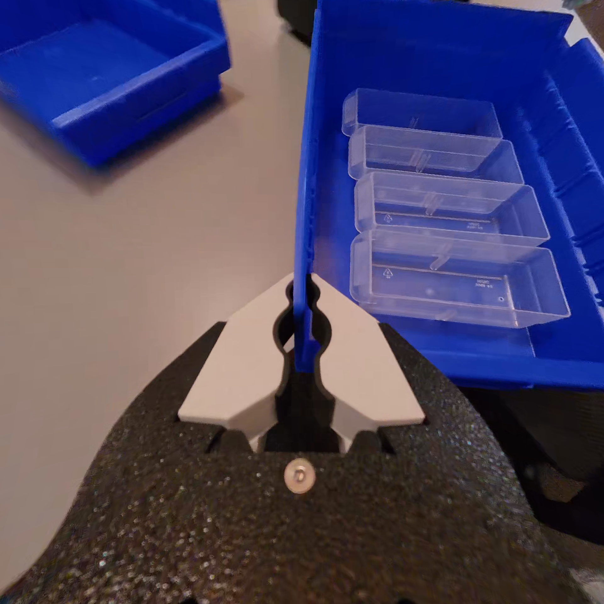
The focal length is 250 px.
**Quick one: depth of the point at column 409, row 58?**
24.2 cm

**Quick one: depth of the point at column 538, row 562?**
4.3 cm

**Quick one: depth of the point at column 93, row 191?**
25.1 cm

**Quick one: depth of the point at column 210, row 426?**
6.3 cm

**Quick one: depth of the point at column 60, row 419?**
17.3 cm

